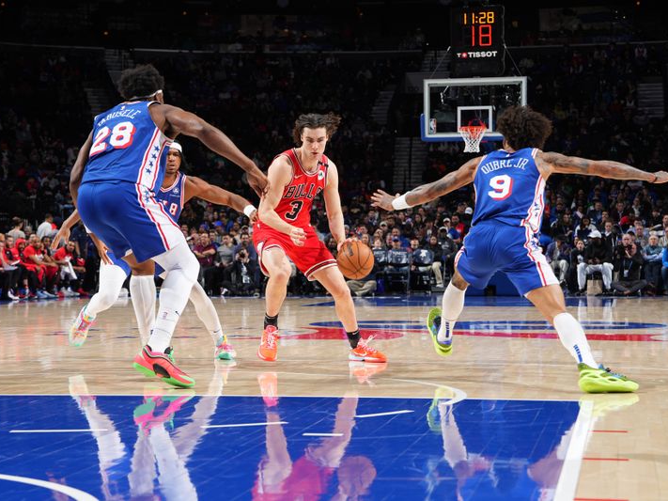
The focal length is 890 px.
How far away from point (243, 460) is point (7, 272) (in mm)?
15406

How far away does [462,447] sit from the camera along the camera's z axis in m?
3.71

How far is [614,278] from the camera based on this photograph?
17.9 metres

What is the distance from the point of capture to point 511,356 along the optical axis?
7.23m

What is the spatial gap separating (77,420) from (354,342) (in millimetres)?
2971

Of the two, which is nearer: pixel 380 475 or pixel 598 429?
pixel 380 475

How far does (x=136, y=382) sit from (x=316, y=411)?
177 centimetres

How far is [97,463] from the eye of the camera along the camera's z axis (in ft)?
11.4

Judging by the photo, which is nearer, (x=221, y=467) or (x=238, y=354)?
(x=221, y=467)

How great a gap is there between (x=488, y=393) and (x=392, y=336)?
404cm

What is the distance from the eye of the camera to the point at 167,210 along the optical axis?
23.0ft

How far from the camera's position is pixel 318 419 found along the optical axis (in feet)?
14.5

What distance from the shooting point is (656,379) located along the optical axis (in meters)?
5.77

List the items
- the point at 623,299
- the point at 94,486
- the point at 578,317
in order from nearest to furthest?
the point at 94,486 → the point at 578,317 → the point at 623,299

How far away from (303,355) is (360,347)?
724mm

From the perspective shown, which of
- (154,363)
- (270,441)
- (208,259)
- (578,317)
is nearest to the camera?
(270,441)

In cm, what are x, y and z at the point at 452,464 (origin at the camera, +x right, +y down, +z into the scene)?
(45, 82, 341)

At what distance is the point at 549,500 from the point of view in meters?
2.88

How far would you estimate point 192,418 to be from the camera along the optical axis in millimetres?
4479

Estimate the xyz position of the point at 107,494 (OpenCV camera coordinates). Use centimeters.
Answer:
(-77, 83, 302)

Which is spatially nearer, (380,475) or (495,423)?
(380,475)

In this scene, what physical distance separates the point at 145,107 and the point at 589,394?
319 centimetres

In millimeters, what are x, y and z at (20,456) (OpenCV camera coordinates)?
(-1279, 839, 3644)
